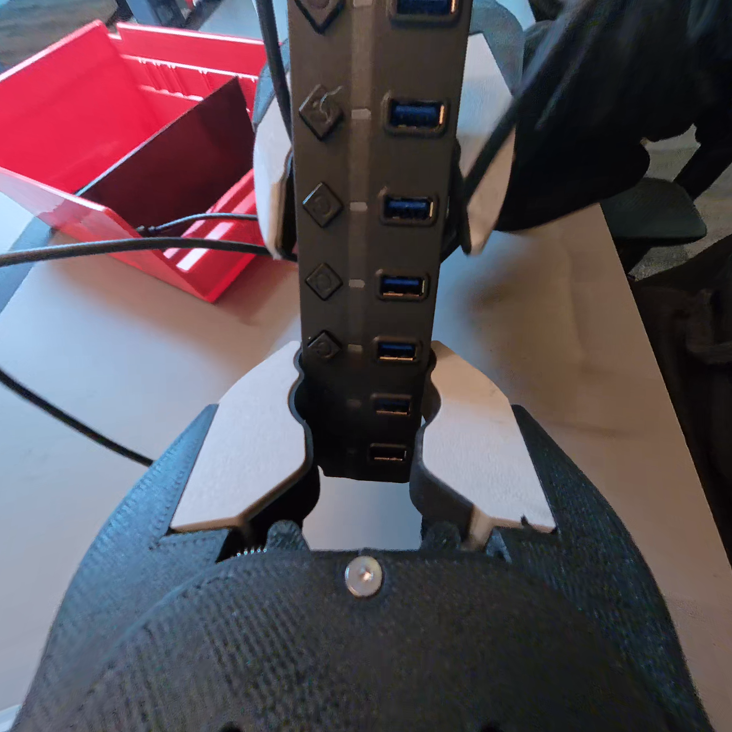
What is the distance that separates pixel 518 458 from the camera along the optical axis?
2.96 inches

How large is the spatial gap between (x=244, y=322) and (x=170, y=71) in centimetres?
29.9

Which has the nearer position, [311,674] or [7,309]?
[311,674]

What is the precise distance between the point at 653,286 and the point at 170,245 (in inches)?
13.20

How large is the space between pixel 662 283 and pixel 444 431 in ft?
0.957

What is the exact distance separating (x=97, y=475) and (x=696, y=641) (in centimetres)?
35.9

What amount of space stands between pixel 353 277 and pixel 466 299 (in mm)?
177

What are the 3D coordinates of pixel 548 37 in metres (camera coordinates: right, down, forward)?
(0.131, -0.236, 0.221)

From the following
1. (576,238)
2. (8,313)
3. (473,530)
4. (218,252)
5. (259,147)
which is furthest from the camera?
(8,313)

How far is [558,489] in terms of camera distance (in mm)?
68

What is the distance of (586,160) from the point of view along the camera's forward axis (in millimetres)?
278

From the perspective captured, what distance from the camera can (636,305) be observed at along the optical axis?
0.751ft

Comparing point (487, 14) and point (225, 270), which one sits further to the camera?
point (225, 270)

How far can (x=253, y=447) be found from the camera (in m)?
0.077

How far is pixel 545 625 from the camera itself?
0.147ft

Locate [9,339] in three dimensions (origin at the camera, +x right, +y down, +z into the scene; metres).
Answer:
(-0.327, -0.024, 0.281)

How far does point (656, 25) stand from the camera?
224mm

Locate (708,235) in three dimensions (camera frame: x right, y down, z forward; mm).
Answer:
(1208, -460, 1084)

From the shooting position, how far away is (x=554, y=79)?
0.235 metres

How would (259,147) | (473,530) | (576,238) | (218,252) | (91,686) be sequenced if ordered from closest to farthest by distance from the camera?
(91,686) → (473,530) → (259,147) → (218,252) → (576,238)

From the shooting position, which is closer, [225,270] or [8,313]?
[225,270]

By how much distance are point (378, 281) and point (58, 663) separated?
0.097 m

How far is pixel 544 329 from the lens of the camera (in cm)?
22.9
